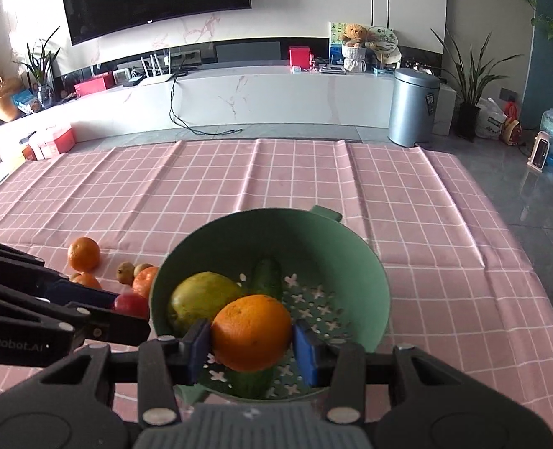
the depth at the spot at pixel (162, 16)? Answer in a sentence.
It's about 1.44 m away.
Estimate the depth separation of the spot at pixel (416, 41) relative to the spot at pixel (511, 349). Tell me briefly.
Close to 1.30 m.
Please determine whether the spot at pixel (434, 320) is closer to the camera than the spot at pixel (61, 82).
yes
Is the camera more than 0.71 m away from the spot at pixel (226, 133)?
yes
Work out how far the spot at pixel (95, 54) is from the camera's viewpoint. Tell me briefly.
Roughly 1.64 m from the viewpoint.
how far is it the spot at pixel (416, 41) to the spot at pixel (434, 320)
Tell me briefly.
~1.89 m
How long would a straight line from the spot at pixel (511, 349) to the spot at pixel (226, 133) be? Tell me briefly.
1.63 m
